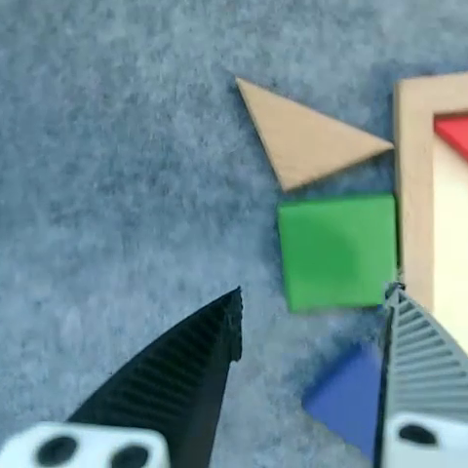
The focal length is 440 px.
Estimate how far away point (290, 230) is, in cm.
13.5
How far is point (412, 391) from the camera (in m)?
0.084
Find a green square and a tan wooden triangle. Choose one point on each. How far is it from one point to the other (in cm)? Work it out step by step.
Green square: pixel (338, 250), depth ≈ 13.6 cm
Tan wooden triangle: pixel (302, 141), depth ≈ 12.5 cm
Gap in the image plane ≈ 3.4 cm
Depth gap = 13.6 − 12.5 = 1.1 cm
Distance = √(gap in the image plane² + depth gap²) = √(3.4² + 1.1²) = 3.6 cm
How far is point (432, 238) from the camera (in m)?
0.133
